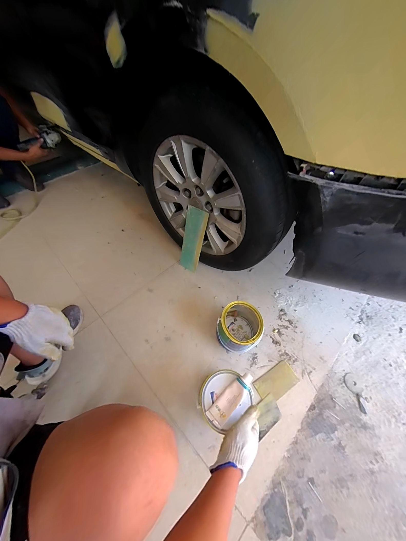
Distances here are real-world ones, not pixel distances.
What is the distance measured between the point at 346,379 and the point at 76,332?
107.9 cm

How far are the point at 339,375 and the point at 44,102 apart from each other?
6.226ft

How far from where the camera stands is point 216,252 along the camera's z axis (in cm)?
83.3

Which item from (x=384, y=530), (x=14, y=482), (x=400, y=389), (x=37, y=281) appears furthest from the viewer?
(x=37, y=281)

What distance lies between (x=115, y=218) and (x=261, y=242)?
0.950 meters

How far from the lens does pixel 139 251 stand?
102.4cm

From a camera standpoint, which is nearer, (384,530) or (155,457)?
(155,457)

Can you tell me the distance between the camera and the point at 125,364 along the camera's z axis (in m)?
0.732

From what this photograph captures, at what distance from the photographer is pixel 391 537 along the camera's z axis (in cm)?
50.3

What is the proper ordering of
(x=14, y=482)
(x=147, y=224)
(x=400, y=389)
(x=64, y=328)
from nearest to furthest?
(x=14, y=482) → (x=64, y=328) → (x=400, y=389) → (x=147, y=224)

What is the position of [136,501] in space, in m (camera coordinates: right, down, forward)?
(-0.073, 0.253, 0.203)

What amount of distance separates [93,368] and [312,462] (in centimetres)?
81.0

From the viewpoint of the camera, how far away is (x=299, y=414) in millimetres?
638

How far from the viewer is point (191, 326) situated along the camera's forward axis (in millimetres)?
801

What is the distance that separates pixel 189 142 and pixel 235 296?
0.638m

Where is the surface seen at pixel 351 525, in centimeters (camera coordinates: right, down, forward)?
(40.7, 69.7, 50.5)

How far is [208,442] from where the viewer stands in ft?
1.930

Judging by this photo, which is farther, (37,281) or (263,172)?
(37,281)

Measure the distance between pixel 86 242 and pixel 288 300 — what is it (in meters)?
1.126

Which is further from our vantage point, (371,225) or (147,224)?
(147,224)

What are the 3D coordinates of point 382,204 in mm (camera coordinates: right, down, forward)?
(331, -122, 342)

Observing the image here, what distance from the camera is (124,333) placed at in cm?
76.9

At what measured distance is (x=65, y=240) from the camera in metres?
1.064
